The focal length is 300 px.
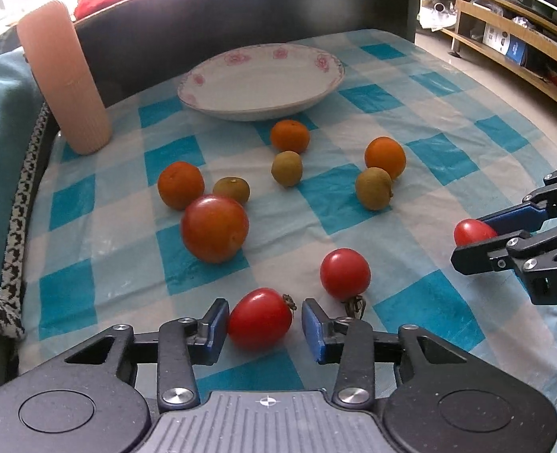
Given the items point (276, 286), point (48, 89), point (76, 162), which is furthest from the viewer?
point (76, 162)

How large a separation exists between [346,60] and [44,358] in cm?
45.7

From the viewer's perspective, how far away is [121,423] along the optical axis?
4.5cm

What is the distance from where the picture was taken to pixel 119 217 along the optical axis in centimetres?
21.7

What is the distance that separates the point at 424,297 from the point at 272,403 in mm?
136

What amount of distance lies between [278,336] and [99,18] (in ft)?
1.29

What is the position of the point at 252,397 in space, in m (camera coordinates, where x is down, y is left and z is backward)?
(0.039, 0.006, -0.060)

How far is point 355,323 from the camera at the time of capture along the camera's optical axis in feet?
0.34

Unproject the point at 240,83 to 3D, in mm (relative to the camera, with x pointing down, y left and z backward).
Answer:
(-168, 43, -320)

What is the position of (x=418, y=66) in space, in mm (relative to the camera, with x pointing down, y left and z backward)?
(-224, -196, -342)

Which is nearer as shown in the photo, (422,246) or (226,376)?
(226,376)

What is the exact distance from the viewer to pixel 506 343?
0.434ft

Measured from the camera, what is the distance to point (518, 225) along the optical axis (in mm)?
137

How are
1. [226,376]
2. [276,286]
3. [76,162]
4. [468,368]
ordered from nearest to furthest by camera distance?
[468,368]
[226,376]
[276,286]
[76,162]

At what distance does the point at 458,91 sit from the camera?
0.983ft

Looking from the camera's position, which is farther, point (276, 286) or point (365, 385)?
point (276, 286)

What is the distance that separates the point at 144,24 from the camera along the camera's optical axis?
28.6cm

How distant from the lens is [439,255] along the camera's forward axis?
0.18 m

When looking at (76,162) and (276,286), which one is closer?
(276,286)

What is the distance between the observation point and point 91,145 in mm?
275

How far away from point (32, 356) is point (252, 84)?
340 mm

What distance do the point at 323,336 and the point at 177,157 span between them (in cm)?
21.5

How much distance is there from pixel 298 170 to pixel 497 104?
0.30 meters
